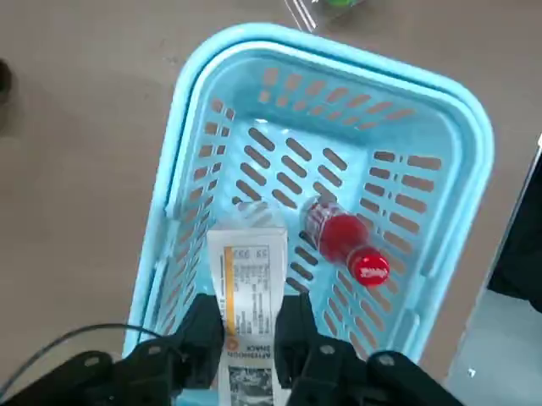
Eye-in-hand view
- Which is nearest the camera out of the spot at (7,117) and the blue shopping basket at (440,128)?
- The blue shopping basket at (440,128) sits closer.
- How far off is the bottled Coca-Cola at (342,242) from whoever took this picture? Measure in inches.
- Somewhere near 11.0 inches.
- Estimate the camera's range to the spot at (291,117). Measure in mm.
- Depth: 385 millimetres.
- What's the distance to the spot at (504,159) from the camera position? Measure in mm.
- It's roughly 423 millimetres from the lens.
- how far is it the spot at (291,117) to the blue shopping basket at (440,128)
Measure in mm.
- Around 175 millimetres.
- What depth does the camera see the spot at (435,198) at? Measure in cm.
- 26.7 centimetres from the camera.
